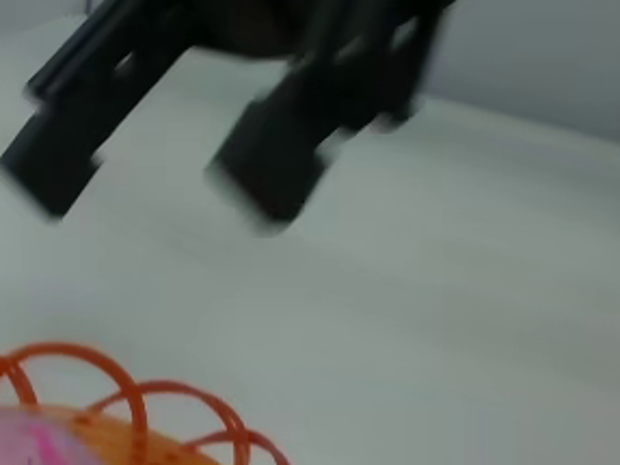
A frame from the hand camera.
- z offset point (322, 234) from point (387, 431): 5.9 in.
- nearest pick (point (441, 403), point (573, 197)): Point (441, 403).
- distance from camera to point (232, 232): 21.5 in.
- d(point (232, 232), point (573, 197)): 8.3 in.
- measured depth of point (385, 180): 25.5 in.
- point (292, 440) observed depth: 15.6 in.
